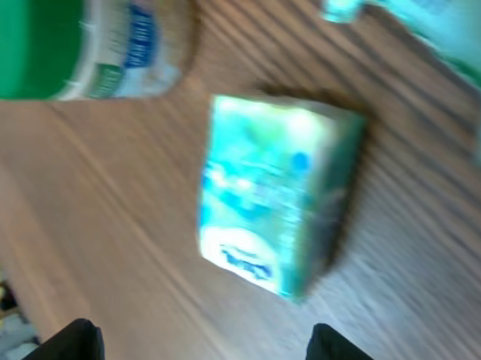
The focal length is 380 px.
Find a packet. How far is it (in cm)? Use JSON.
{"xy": [284, 139], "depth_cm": 13.0}
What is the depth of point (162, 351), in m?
0.262
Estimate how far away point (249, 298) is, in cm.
19.6
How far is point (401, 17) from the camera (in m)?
0.098
